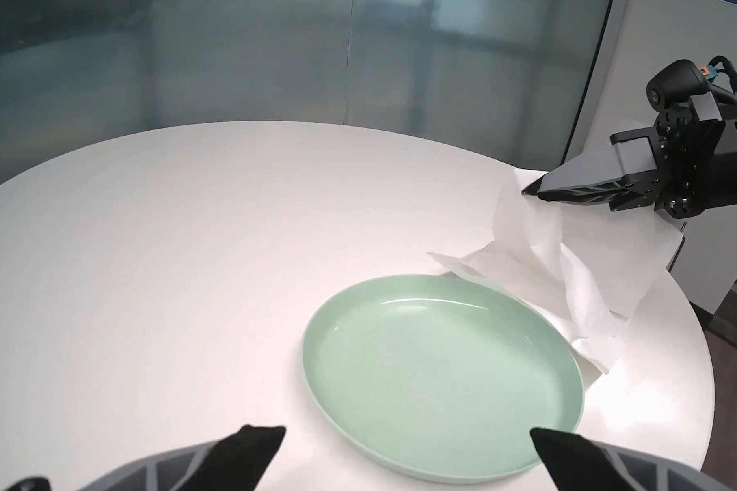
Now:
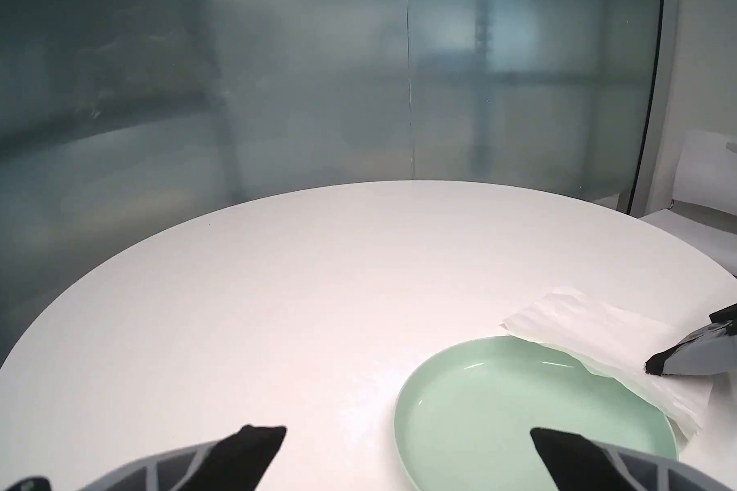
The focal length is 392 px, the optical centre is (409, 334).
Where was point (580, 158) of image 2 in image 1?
[512, 133]
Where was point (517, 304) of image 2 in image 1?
[440, 251]
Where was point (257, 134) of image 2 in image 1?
[183, 64]
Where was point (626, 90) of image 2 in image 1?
[565, 72]
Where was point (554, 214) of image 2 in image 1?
[483, 175]
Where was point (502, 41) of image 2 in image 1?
[449, 1]
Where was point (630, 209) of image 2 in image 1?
hidden
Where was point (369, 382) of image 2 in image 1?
[282, 312]
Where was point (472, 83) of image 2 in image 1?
[414, 40]
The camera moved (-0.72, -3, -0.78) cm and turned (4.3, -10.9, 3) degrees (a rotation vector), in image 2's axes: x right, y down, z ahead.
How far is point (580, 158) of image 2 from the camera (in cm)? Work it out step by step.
Match in image 1: (512, 133)
Lens distortion: too large to triangulate
Depth ≈ 153.1 cm
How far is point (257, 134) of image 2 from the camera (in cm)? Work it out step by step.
Match in image 1: (183, 64)
Lens distortion: too large to triangulate
Depth ≈ 83.1 cm
